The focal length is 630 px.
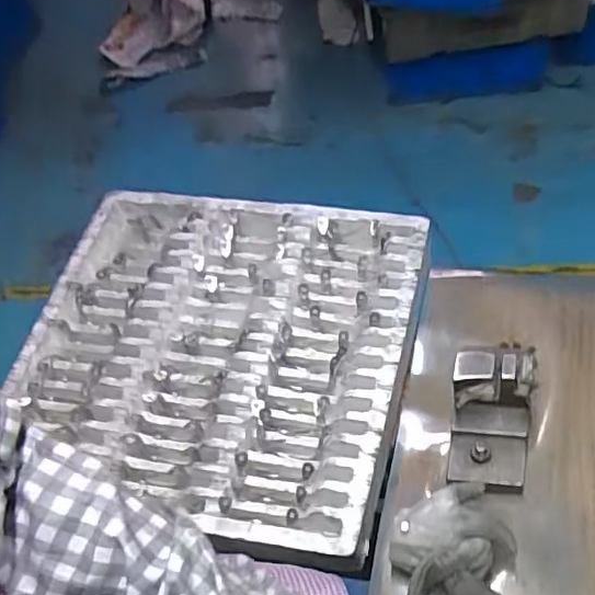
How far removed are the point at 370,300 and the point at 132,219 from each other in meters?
0.442

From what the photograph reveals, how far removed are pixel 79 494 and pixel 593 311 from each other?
0.452 metres

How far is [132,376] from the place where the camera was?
35.85 inches

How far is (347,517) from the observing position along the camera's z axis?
2.354 ft

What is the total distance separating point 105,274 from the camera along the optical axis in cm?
107.3

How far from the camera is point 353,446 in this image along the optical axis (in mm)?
779

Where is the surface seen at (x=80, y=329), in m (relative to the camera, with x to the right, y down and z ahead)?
(-0.321, 0.065, 1.032)

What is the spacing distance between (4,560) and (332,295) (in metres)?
0.677

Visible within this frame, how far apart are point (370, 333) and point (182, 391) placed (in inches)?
11.05

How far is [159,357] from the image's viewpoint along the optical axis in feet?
3.079

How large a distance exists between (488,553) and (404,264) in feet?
1.977

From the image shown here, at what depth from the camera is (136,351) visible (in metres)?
0.946

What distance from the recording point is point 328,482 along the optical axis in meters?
0.759

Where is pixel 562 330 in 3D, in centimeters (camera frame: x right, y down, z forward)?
(24.1, 3.1, 55.2)

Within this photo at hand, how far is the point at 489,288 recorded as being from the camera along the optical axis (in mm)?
611

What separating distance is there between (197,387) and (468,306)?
452 mm

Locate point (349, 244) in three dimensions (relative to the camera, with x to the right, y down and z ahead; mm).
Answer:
(87, -69, 1039)

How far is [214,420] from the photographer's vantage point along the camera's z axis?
0.849 metres
